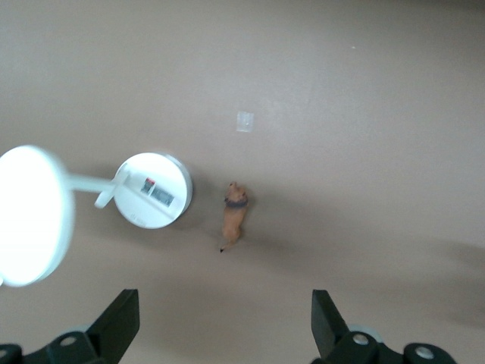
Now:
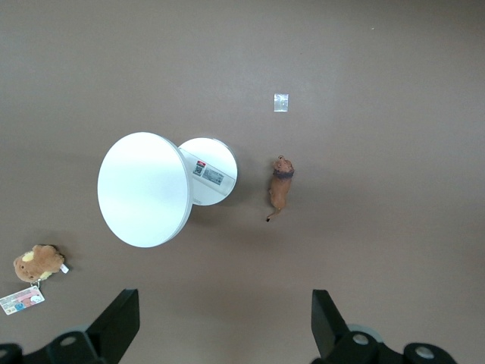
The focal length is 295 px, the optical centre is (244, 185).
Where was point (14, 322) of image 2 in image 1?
out of view
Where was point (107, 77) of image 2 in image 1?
[61, 79]
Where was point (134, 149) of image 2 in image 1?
[14, 166]
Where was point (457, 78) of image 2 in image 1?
[448, 111]
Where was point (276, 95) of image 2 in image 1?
[239, 113]
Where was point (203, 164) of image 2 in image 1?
[152, 183]
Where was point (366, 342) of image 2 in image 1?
on the gripper
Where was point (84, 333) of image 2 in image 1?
on the gripper
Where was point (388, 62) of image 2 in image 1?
[369, 86]
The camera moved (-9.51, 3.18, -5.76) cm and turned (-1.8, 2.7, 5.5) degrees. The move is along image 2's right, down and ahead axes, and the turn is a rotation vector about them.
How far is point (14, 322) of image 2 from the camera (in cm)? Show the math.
Same point in image 1: out of view, so can't triangulate
Depth by eye ≈ 60.0 cm
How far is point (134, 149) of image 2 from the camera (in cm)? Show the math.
Same point in image 1: (14, 166)
Lens distortion: small
Corrected for the turn = (14, 166) rotated by (1.8, -2.7, -5.5) degrees = (-11, 180)
Shift in x = -11 - 134 = -145 px
Pixels from centre = -11 - 244 = -255 px
Depth = (focal length × move right - pixels from centre × move ahead) / shift = (295 × (-9.51) - (-255) × (-5.76)) / (-145) = (-2805.45 - 1468.8) / (-145) = -4274.25 / (-145) = 29.5 cm
